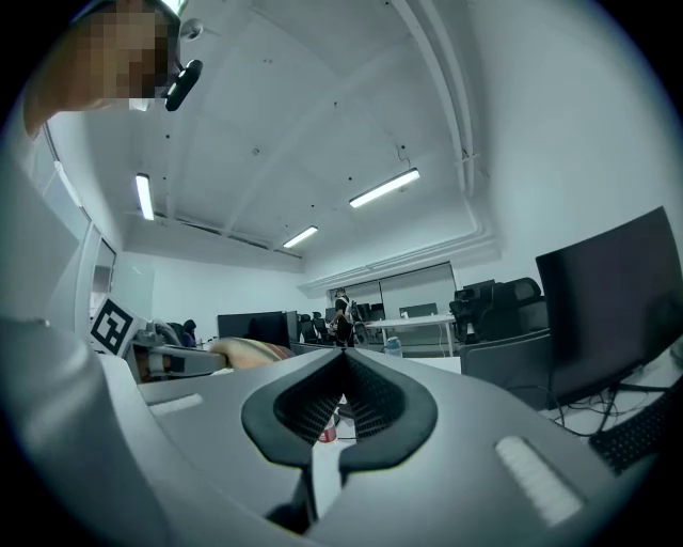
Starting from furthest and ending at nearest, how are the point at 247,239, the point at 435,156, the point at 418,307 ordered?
the point at 247,239
the point at 418,307
the point at 435,156

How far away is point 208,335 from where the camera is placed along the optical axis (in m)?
2.898

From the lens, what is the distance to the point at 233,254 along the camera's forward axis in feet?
12.895

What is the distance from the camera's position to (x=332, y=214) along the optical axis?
3814 millimetres

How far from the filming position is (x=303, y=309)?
526.4 cm

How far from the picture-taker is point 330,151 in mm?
2177

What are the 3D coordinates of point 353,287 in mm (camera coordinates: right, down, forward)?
(298, 500, 4666)

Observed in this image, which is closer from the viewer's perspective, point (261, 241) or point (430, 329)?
point (430, 329)

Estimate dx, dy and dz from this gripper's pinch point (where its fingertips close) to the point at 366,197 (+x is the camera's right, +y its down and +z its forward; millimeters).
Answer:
(376, -1237, 2327)

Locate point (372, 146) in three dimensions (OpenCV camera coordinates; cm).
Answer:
(46.1, -194.6, 213.9)

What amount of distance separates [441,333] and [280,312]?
3.465 meters

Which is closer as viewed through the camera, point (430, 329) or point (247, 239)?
point (430, 329)

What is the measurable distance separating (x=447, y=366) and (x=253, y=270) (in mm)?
4819

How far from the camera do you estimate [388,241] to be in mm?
3792

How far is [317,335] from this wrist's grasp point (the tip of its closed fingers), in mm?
4141

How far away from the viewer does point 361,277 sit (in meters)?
4.227

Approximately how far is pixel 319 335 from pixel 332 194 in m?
3.347

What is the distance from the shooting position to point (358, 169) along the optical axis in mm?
2572

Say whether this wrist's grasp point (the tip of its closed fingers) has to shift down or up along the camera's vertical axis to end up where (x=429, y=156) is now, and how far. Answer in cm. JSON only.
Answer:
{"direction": "up", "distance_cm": 203.0}

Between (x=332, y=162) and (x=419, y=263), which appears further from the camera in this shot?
(x=419, y=263)

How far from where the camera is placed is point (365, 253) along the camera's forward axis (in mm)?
4202

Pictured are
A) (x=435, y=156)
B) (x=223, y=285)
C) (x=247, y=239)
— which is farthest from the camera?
(x=247, y=239)

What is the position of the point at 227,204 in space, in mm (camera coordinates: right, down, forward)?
(-2525, -1446, 2921)

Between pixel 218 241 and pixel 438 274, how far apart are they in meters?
5.545

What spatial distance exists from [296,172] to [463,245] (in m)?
3.478

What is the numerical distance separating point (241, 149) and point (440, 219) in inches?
152.26

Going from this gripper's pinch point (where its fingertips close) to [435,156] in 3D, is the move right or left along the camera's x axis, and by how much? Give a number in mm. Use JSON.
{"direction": "right", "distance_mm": 1612}
